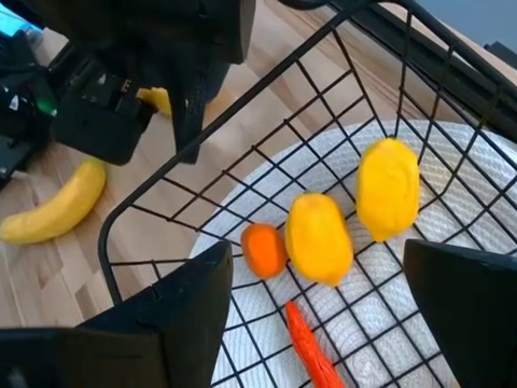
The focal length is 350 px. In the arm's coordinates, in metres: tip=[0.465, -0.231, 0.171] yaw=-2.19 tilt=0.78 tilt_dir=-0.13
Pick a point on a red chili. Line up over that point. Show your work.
Red chili: at (320, 370)
Spot straight below the gripper: (397, 283)
Gap right in the image ≈ -0.056 m
Gap up in the image ≈ -0.059 m
Image right, in the arm's axes = (cos(yaw), sin(yaw)) = (cos(-2.19), sin(-2.19)) = (-0.580, -0.814)
Image up, in the arm's axes = (-sin(yaw), cos(yaw)) = (0.814, -0.580)
Move = gap right · image right + gap up · image up = -0.056 · (-0.580, -0.814) + (-0.059) · (0.814, -0.580) = (-0.016, 0.080) m
Target = tip + move = (0.465, -0.231) + (-0.016, 0.080) = (0.449, -0.151) m
Distance to move = √((-0.016)² + 0.080²) = 0.082 m
Lined up before moving (within 0.02 m)? 0.082 ≥ 0.02, so no
